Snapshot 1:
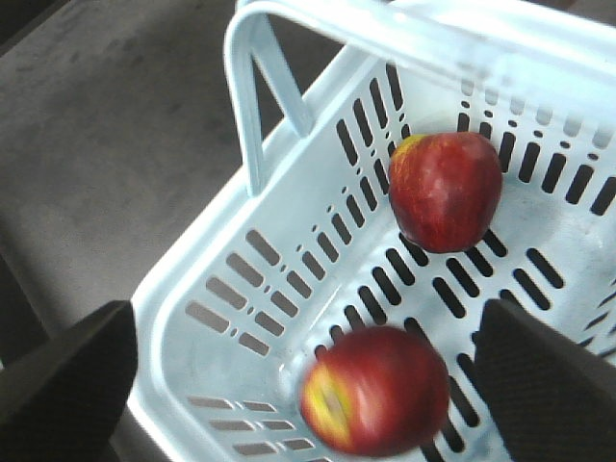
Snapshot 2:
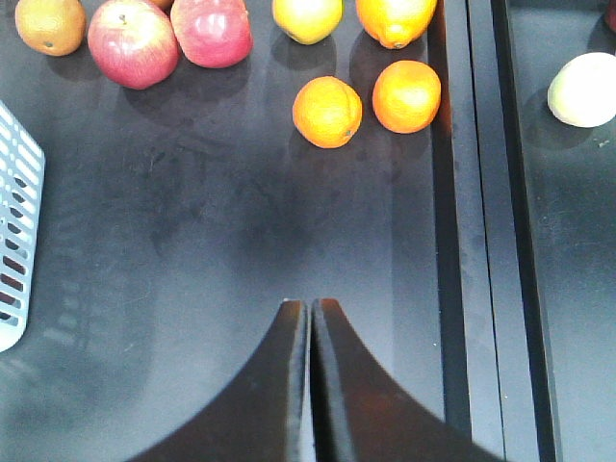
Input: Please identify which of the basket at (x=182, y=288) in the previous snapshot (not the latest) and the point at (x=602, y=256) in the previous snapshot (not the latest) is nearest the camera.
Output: The basket at (x=182, y=288) in the previous snapshot (not the latest).
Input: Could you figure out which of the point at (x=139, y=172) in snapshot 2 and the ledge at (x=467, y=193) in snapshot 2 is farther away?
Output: The point at (x=139, y=172) in snapshot 2.
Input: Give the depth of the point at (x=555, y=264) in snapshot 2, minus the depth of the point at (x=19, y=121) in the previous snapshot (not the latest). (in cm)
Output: -7.7 centimetres.
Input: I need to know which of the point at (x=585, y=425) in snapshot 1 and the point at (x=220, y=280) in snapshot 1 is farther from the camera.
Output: The point at (x=220, y=280) in snapshot 1.
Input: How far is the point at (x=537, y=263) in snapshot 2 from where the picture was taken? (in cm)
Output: Around 49.4 centimetres.
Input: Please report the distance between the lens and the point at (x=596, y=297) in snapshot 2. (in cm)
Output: Around 48.1 centimetres.
